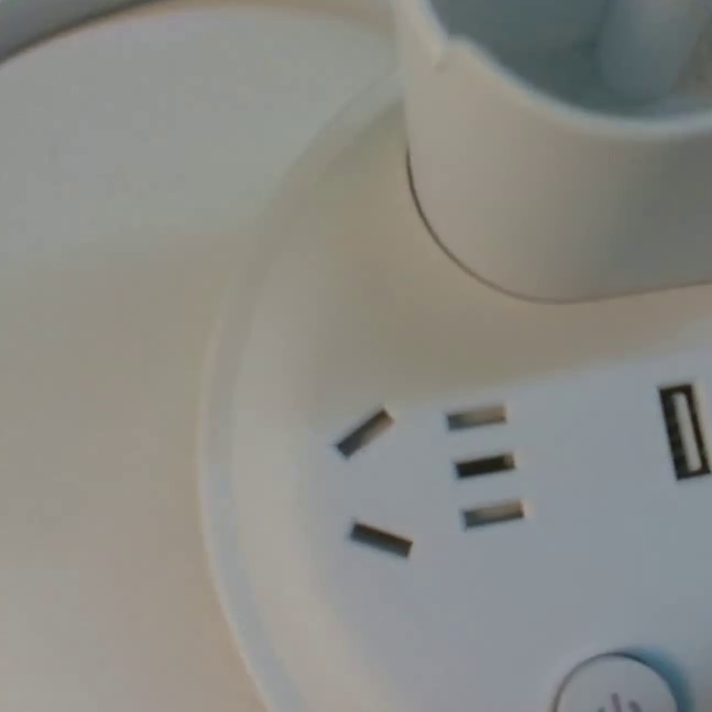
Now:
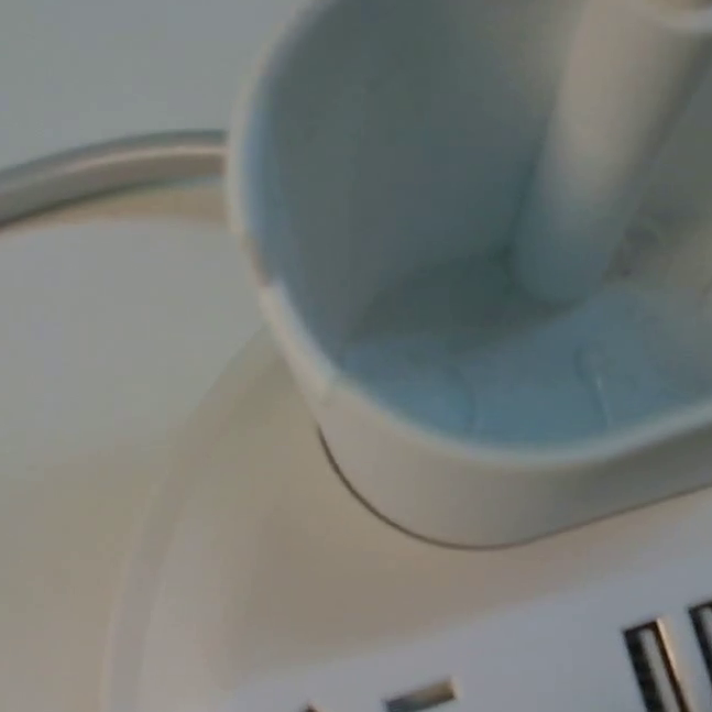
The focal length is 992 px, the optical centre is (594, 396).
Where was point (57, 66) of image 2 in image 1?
out of view
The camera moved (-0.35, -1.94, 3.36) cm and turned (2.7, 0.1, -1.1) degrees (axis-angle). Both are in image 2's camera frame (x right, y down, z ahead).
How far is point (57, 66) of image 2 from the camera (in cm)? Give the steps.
In image 1: out of view, so can't triangulate
Depth ≈ 14.1 cm
